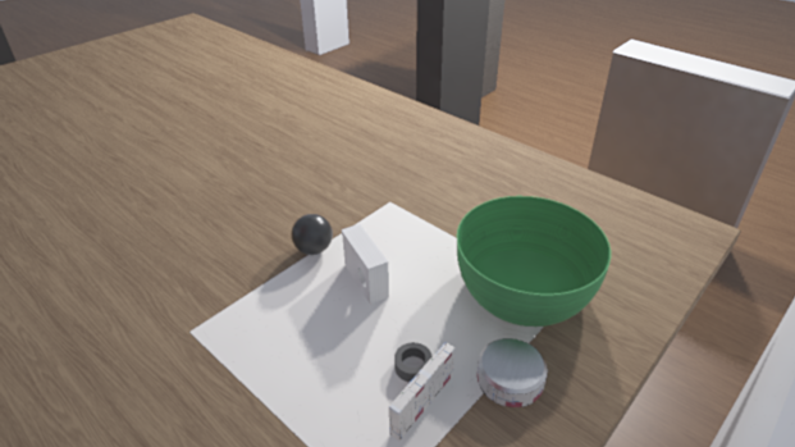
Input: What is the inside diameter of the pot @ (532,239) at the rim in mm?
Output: 212
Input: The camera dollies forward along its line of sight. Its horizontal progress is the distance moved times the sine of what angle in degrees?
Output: 51
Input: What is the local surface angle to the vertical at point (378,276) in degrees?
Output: 0
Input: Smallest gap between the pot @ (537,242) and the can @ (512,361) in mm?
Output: 31
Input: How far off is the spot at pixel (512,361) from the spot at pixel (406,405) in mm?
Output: 154
